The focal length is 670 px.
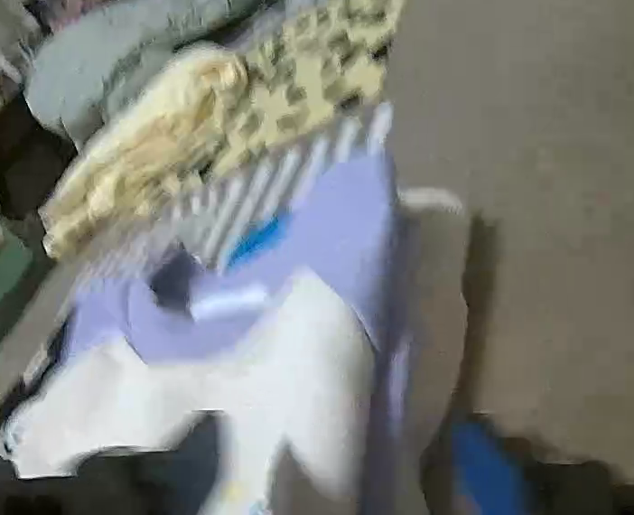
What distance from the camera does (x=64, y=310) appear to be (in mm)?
521

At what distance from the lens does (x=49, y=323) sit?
534 mm

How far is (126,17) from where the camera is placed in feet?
3.015

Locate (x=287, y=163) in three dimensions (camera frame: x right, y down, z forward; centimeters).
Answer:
(-1.7, -5.5, 39.4)

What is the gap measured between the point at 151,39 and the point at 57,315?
478mm

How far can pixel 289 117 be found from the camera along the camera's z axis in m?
0.446

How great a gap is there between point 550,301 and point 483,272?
32 mm

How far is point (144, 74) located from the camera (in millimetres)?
849

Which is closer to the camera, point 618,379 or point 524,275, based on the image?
point 618,379

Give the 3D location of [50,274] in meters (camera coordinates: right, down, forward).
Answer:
(-0.275, 0.017, 0.657)

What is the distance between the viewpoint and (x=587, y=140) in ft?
0.729

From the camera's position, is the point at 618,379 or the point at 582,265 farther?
the point at 582,265

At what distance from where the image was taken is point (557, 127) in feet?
0.785

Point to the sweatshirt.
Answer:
(261, 362)

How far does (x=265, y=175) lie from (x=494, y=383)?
0.819 ft

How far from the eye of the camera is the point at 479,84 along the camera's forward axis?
0.997 ft

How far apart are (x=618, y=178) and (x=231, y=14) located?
2.533ft

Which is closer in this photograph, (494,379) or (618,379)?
(618,379)
